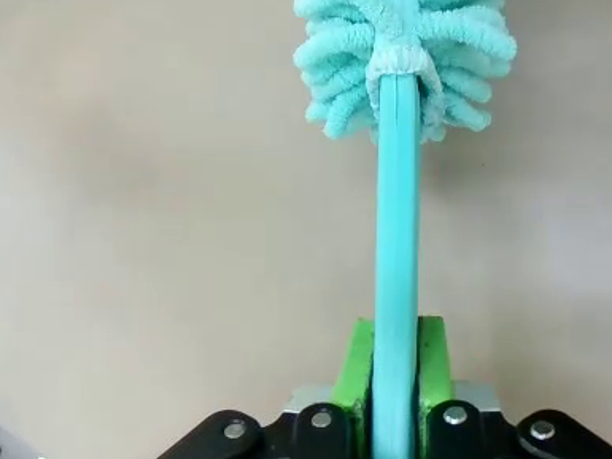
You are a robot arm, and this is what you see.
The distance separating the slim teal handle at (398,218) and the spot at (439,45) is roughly 46 millimetres.
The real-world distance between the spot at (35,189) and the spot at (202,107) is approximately 172 millimetres.
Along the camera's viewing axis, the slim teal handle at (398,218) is 127 millimetres out.
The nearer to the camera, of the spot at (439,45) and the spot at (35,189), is the spot at (439,45).
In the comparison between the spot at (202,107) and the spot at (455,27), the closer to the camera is the spot at (455,27).
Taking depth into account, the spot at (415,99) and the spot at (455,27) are 21 millimetres apart.
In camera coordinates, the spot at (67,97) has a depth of 421 millimetres.
